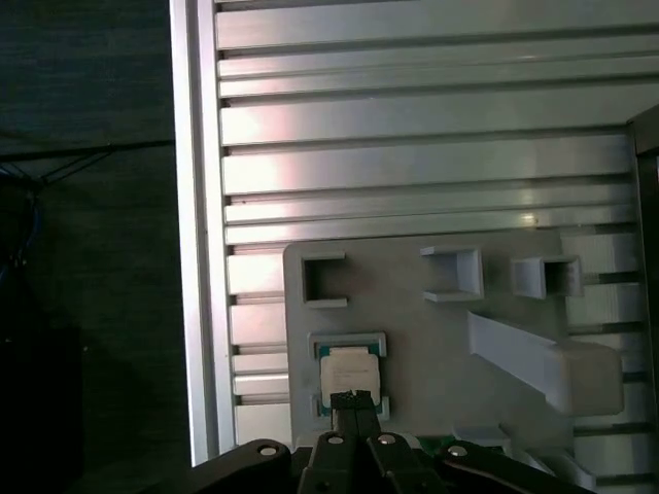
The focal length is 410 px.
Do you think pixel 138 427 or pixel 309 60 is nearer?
pixel 309 60

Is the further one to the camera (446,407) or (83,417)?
(83,417)

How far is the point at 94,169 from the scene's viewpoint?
47.06 inches

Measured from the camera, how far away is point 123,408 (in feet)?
3.800

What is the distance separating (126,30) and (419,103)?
1.240 m

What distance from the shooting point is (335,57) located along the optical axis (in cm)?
32.9

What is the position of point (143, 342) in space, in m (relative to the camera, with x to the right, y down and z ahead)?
(-0.527, 0.261, 1.165)

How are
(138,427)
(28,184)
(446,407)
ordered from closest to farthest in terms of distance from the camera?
(446,407) < (28,184) < (138,427)

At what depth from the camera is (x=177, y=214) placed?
3.881 ft

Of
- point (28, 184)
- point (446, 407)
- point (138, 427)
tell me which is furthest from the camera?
point (138, 427)

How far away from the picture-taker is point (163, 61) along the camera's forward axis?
3.946 feet

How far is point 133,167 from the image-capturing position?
1192 millimetres

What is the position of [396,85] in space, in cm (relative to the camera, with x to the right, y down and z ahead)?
(5.6, -13.3, 32.7)

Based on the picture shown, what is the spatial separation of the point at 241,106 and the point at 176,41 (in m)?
0.075

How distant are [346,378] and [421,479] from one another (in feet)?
0.695

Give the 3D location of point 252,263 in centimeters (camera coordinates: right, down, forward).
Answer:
(-5.9, 1.0, 32.6)

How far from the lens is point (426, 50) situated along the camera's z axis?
1.078ft

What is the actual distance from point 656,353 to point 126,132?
1.302 meters

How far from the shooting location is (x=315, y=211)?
0.327 metres

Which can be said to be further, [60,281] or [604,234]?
[60,281]

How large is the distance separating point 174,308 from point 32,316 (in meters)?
0.409

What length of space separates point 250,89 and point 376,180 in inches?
4.97

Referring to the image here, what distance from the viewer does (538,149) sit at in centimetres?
32.4
